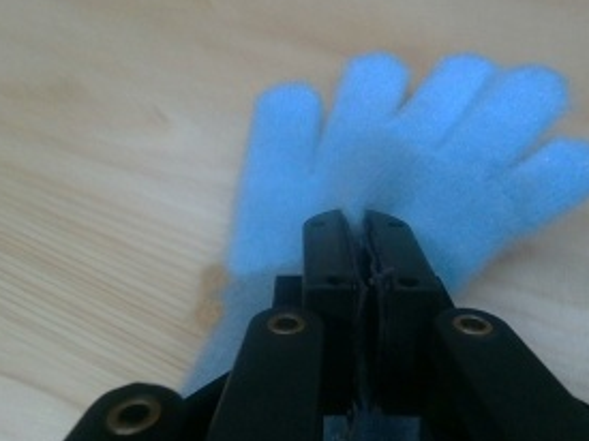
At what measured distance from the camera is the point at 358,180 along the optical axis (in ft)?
0.466

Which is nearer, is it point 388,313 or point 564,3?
point 388,313

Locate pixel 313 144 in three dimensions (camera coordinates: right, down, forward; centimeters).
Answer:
(0.7, -2.6, 15.9)

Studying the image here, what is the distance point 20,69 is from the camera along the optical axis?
0.194 m

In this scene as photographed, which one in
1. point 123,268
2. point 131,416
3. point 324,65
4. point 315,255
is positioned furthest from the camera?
point 324,65

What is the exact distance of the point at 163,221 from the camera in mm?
156

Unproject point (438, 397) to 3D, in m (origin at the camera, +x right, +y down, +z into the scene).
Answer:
(0.022, 0.028, 0.071)

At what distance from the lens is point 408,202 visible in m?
0.133

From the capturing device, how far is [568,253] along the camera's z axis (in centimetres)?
13.9

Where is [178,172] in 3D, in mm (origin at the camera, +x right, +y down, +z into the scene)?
(-40, -17, 165)

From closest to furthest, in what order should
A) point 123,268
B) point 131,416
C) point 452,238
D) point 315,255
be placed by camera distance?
point 131,416 < point 315,255 < point 452,238 < point 123,268

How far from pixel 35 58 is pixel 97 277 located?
10.7cm

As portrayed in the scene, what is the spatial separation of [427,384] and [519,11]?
0.170 metres

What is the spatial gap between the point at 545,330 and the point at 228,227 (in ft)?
0.326

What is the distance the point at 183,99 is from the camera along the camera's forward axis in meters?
0.179

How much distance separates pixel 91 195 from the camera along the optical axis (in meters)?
0.163

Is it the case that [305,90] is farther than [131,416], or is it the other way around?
[305,90]

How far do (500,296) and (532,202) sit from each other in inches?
1.12

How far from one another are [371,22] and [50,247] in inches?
5.80

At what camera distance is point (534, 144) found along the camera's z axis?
0.151 metres

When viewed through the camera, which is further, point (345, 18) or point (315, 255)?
point (345, 18)

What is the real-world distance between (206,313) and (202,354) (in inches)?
0.53

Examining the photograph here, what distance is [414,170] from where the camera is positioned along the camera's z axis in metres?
0.139
